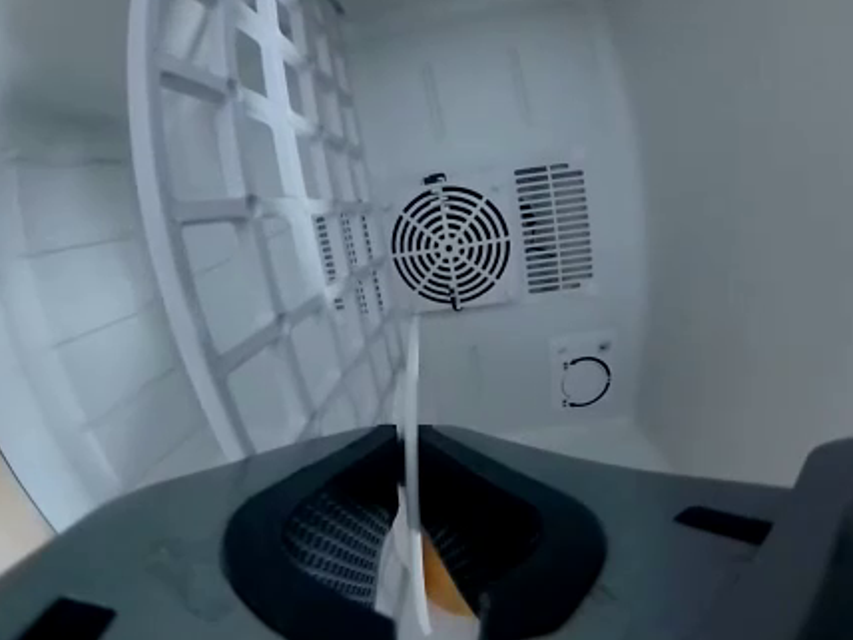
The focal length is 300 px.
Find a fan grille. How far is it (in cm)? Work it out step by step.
Location: (453, 244)
Edge pixels: (408, 287), (491, 203)
Span in the image = sqrt((491 - 408)**2 + (287 - 203)**2) = 118 px
Physical span ~ 7.9 cm
Depth = focal length * physical span / span in the image = 300 * 7.9 / 118 = 20.1 cm
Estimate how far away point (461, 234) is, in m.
0.19
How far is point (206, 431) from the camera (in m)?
0.24
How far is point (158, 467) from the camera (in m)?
0.18
